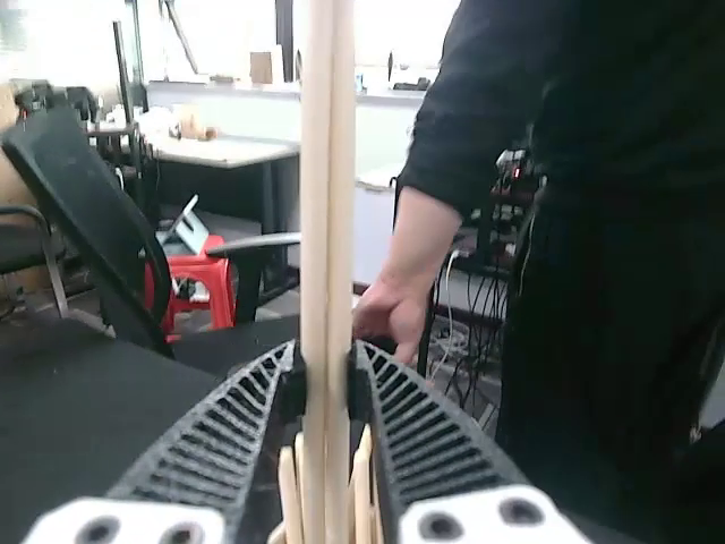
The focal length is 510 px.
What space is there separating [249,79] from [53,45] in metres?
0.900

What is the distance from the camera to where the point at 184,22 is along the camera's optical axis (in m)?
2.463

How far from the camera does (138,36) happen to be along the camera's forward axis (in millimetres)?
2431

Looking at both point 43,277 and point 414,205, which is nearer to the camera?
point 414,205

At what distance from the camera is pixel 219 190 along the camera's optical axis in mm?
2064

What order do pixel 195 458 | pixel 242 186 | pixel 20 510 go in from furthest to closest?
pixel 242 186, pixel 20 510, pixel 195 458

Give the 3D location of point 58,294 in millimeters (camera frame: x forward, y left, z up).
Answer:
(1791, 1031, -102)

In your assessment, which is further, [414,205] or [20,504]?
[414,205]

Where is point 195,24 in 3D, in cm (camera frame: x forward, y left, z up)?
(246.6, 76.5, 114.7)

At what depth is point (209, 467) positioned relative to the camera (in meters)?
0.085

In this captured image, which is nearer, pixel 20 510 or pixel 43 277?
pixel 20 510

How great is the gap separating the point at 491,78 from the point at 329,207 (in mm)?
360

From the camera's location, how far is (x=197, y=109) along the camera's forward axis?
236.1 cm

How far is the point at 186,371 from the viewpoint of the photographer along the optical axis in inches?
20.36

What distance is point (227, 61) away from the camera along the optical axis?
2.481 meters

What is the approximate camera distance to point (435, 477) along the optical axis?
3.29 inches

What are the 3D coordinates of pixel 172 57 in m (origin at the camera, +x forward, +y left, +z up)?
(2.537, 0.898, 1.019)

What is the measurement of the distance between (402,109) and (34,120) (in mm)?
1678

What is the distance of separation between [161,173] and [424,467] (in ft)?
7.224

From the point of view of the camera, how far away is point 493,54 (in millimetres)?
427

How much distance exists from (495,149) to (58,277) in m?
1.742

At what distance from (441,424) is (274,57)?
7.499ft

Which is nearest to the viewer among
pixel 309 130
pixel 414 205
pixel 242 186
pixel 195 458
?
pixel 195 458
